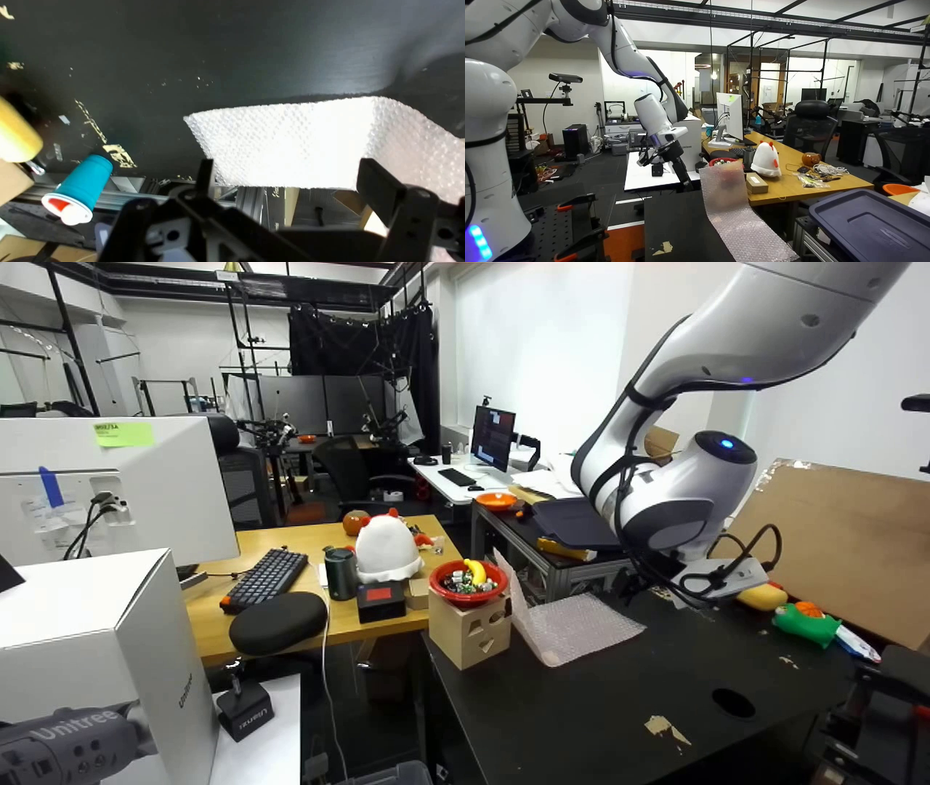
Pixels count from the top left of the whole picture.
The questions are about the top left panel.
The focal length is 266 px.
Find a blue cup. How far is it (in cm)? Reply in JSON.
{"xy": [83, 185], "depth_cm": 53.9}
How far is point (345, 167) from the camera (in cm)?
46.8
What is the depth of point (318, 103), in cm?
39.0
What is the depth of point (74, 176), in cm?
55.0
